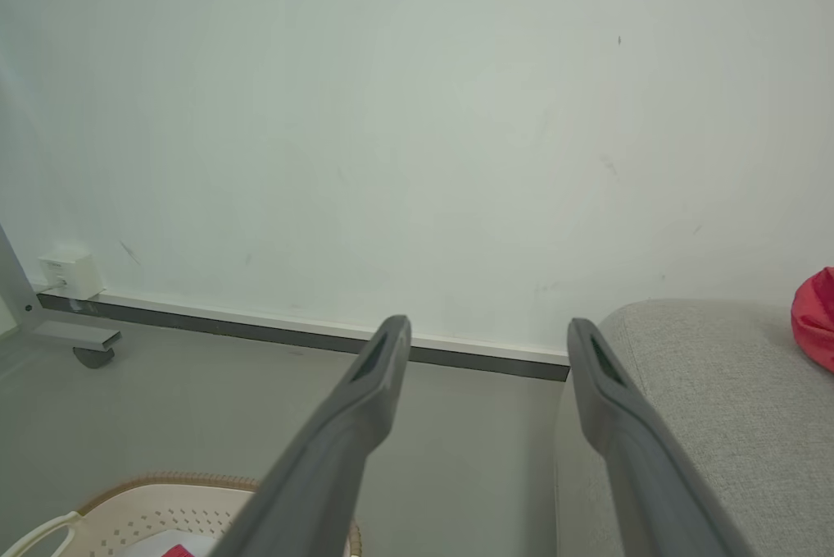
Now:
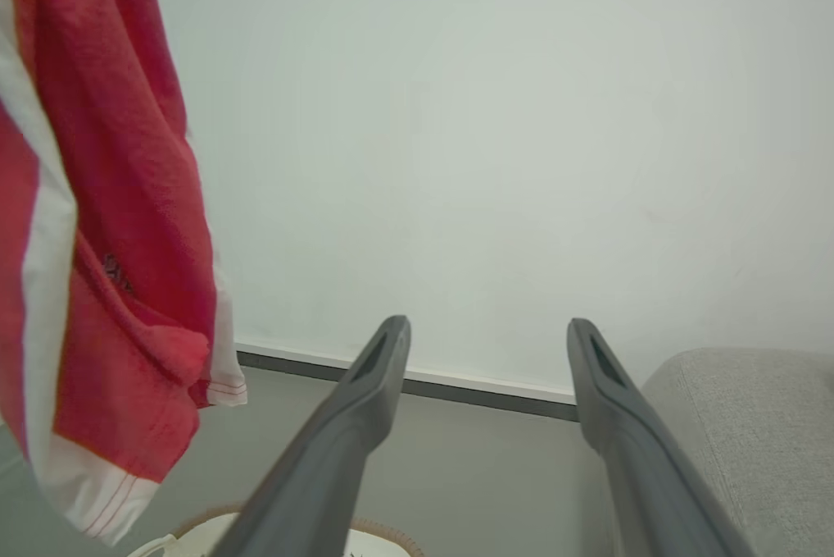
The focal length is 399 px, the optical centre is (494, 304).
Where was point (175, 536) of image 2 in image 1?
[80, 512]
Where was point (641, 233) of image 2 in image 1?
[591, 181]
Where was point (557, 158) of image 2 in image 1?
[502, 95]
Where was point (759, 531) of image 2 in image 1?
hidden
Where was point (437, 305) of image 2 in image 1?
[379, 259]
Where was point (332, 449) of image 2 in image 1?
on the gripper
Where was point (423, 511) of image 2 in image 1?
[367, 472]
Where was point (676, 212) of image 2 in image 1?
[627, 158]
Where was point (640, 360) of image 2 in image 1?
[589, 314]
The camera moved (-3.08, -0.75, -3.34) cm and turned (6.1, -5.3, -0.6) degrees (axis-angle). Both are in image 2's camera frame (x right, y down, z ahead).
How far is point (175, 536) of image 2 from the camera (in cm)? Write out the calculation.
In image 1: (80, 512)
Lens distortion: too large to triangulate
Depth by eye ≈ 41.7 cm
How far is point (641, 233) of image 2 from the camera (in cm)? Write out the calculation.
In image 1: (591, 181)
Lens distortion: small
Corrected for the turn = (591, 181) rotated by (-6.1, 5.3, 0.6) degrees = (629, 225)
Parallax in x = 629 - 641 = -12 px
Pixels from centre = 629 - 494 = 135 px
Depth = (focal length · move right - pixels from centre · move ahead) / parallax = (399 · (-3.08) - 135 · (-3.34)) / (-12) = (-1228.92 - (-450.9)) / (-12) = -778.02 / (-12) = 64.8 cm
